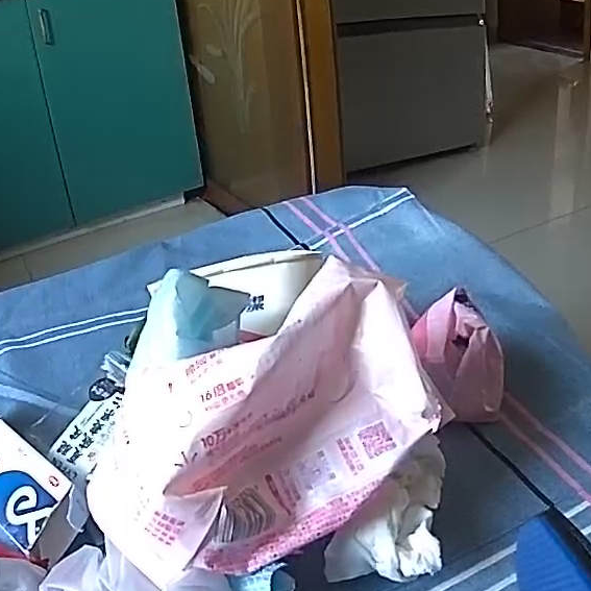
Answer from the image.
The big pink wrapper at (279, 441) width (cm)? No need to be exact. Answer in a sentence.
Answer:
The width of the big pink wrapper at (279, 441) is 8 centimeters.
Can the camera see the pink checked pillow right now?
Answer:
nope
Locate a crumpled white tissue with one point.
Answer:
(394, 535)
